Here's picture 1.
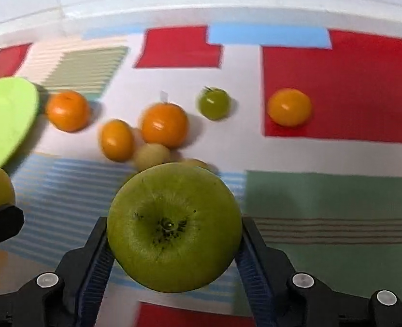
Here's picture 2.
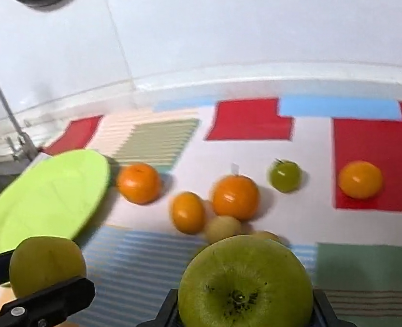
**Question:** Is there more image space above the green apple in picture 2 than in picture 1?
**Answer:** Yes.

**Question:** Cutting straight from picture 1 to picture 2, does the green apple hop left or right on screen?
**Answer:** Right.

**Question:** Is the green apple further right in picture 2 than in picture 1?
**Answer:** Yes.

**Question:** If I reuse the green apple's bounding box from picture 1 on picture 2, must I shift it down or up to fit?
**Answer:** Down.

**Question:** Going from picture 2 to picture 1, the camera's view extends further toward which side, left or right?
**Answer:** Right.

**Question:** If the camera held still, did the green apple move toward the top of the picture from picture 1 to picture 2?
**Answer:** No.

